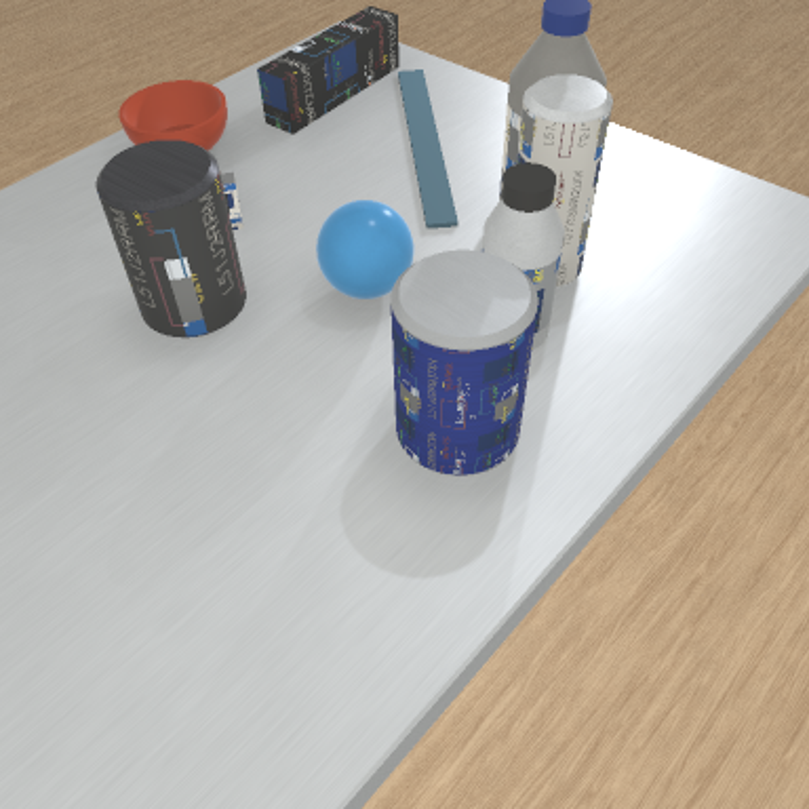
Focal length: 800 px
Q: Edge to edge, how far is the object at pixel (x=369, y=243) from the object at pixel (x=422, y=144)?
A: approximately 0.052 meters
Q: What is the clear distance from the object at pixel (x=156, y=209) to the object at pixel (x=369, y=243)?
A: approximately 0.053 meters
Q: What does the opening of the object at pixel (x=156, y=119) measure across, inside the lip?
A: approximately 0.082 meters
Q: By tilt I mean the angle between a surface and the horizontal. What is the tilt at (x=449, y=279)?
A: approximately 0 degrees
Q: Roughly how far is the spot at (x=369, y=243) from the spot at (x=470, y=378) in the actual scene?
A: approximately 0.159 meters
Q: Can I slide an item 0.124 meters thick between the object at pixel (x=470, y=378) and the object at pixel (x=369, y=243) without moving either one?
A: nope
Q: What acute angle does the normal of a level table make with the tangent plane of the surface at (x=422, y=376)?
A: approximately 0 degrees
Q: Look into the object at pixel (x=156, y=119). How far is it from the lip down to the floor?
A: approximately 0.033 meters
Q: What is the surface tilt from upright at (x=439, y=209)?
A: approximately 90 degrees
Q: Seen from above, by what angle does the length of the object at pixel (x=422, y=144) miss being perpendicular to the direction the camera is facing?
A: approximately 85 degrees
